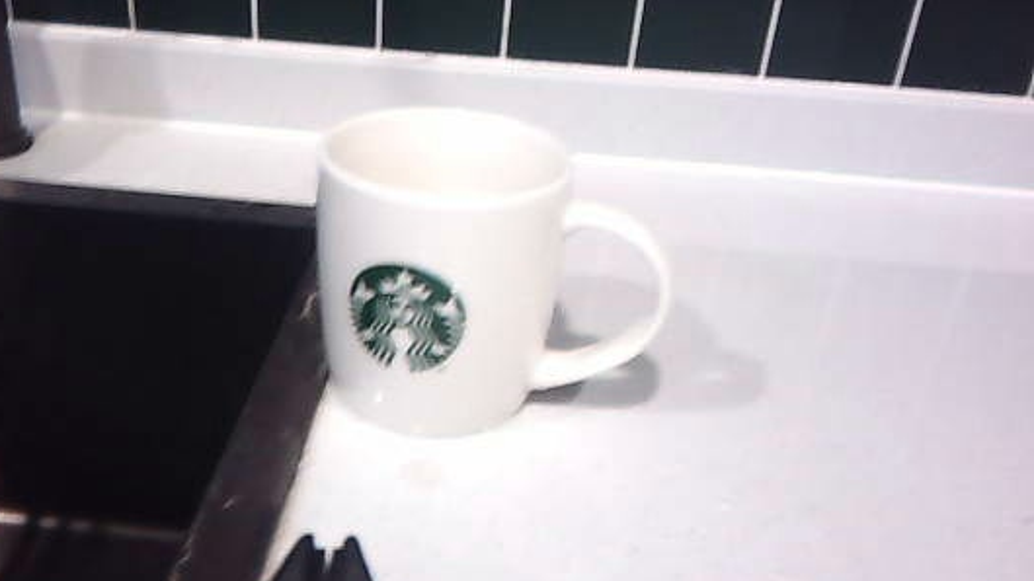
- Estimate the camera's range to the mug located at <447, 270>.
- 11 in
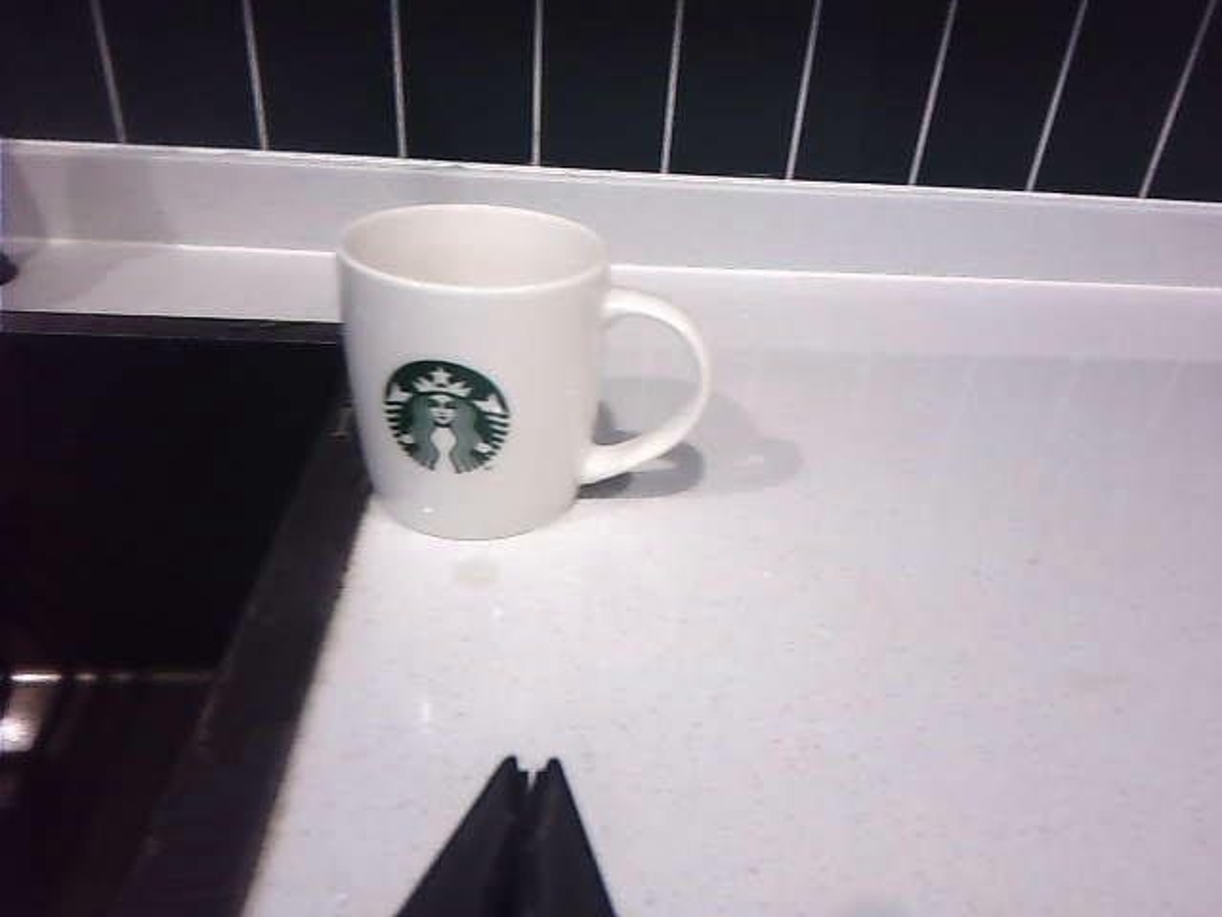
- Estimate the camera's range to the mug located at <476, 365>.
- 10 in
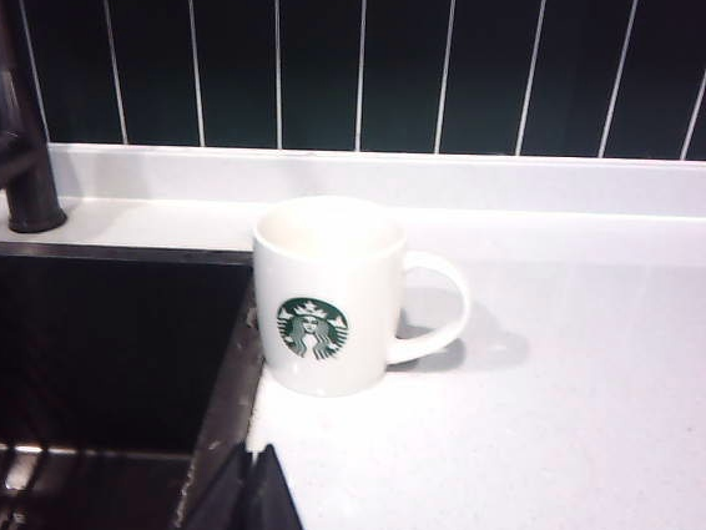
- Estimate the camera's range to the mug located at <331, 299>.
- 11 in
